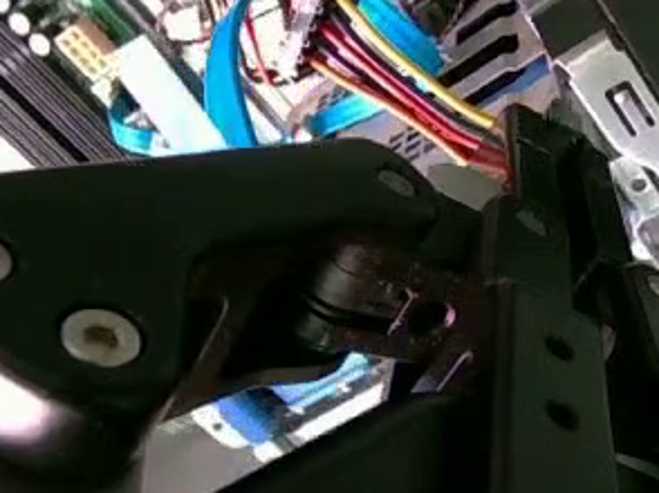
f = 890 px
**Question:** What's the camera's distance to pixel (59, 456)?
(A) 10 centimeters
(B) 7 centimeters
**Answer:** (B)

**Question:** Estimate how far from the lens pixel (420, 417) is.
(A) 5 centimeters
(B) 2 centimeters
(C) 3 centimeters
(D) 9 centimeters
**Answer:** (D)

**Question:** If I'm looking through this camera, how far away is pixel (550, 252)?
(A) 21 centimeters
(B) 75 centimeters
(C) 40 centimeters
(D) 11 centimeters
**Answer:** (D)

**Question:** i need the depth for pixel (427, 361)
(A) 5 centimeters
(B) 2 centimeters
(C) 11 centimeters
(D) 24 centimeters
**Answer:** (C)

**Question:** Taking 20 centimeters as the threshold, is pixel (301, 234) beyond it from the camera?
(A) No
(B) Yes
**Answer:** (A)

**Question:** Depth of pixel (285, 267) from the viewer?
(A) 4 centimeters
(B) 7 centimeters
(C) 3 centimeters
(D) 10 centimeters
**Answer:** (D)

